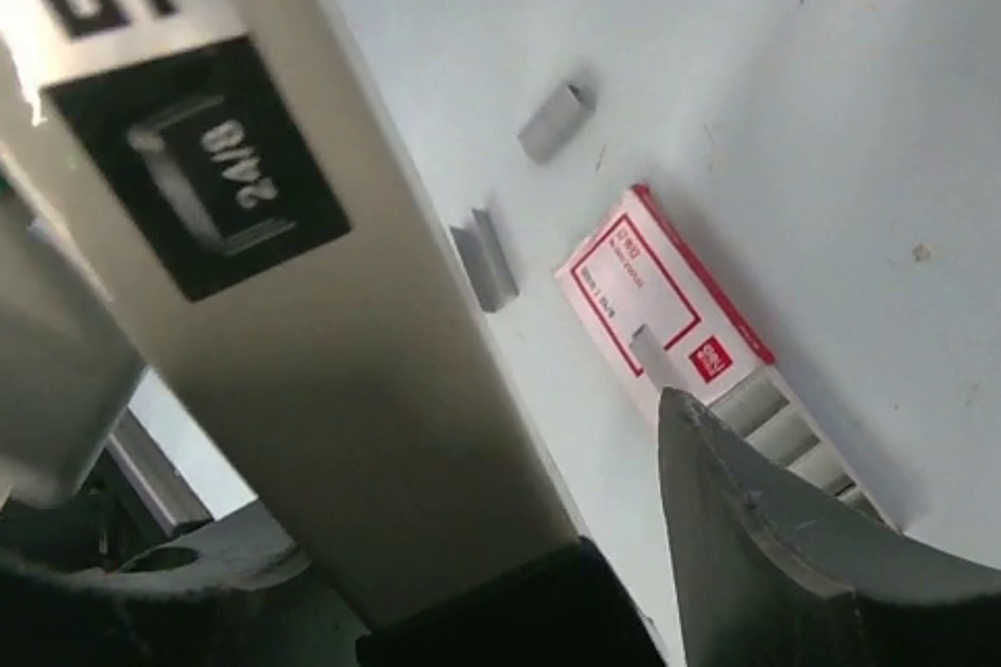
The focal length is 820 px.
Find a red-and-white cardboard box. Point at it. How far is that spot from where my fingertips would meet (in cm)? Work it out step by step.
Where the fingertips would meet: at (549, 407), depth ≈ 14.9 cm
Red-and-white cardboard box: at (632, 277), depth ≈ 25.1 cm
Forward = object depth − fingertip depth = 25.1 − 14.9 = 10.2 cm
Right of the fingertips ≈ 2.5 cm
Down from the fingertips ≈ -2.8 cm
Total distance = √(forward² + right² + down²) = √(10.2² + 2.5² + (-2.8)²) = 10.9 cm
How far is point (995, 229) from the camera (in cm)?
19.0
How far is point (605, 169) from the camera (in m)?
0.262
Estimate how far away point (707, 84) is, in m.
0.240
